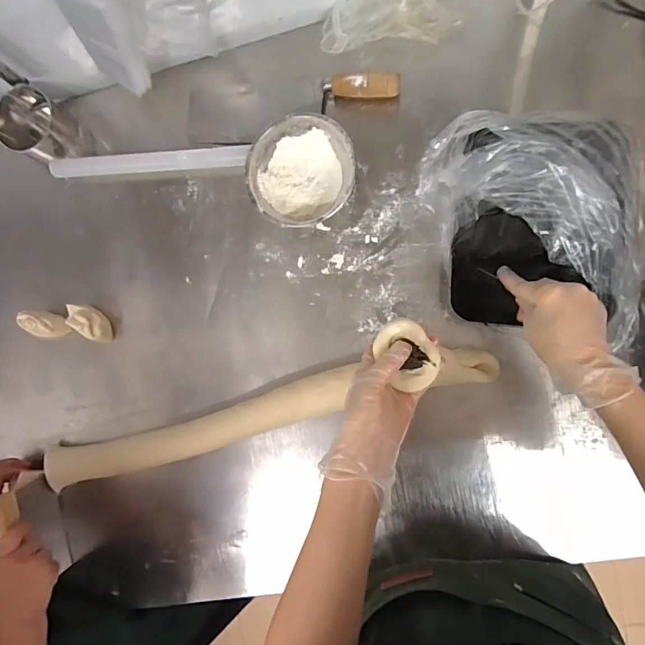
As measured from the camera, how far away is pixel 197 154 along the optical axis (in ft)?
2.012

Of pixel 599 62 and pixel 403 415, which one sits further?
pixel 599 62

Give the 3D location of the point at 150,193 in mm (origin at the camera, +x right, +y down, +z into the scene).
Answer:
(-262, -196, 643)

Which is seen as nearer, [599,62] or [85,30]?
[85,30]

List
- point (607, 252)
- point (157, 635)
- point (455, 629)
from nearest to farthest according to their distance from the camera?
point (455, 629) < point (607, 252) < point (157, 635)

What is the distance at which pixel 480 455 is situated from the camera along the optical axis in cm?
55.5

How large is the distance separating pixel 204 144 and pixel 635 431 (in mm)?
648

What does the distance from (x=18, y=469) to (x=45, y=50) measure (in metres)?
0.630

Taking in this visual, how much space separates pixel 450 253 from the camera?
20.90 inches

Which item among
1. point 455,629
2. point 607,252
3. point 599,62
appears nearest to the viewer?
point 455,629

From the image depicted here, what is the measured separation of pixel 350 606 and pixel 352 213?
1.546 ft

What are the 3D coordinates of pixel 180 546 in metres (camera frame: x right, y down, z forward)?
(-0.214, 0.338, 0.617)

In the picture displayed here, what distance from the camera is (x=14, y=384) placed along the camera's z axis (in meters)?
0.690

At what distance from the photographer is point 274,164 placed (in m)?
0.605

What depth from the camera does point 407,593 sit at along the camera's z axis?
0.454 m

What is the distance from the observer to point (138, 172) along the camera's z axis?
25.15 inches

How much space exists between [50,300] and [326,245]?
18.58 inches

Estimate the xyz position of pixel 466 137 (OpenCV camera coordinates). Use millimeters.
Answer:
(184, -234, 539)

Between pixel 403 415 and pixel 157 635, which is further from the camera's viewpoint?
pixel 157 635

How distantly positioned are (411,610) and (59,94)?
0.848 meters

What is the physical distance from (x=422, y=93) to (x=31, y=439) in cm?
81.1

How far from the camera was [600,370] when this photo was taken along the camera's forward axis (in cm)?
36.7

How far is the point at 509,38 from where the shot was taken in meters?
0.661
